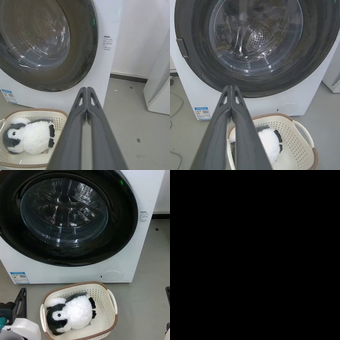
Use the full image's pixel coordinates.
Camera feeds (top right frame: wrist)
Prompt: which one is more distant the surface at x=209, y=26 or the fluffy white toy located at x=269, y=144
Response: the fluffy white toy located at x=269, y=144

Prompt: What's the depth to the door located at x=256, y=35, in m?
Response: roughly 0.426 m

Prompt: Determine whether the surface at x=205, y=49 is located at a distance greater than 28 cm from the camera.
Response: yes

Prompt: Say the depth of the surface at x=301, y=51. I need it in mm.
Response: roughly 420 mm

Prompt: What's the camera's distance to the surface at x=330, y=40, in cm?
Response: roughly 39.0 cm

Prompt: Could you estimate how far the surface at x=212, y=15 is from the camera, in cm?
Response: roughly 33.3 cm

